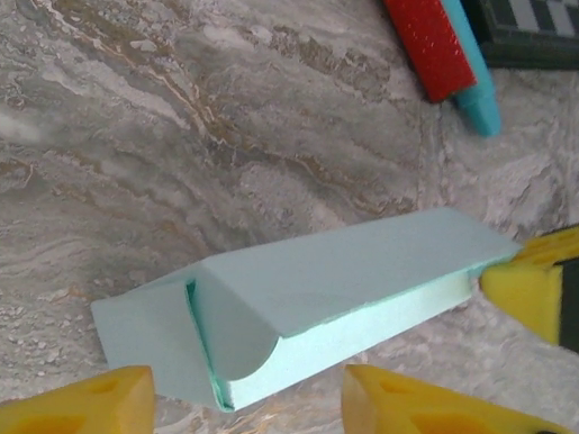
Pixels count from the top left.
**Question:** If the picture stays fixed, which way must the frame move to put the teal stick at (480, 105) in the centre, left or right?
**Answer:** right

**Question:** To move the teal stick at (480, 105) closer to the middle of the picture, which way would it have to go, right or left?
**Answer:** left

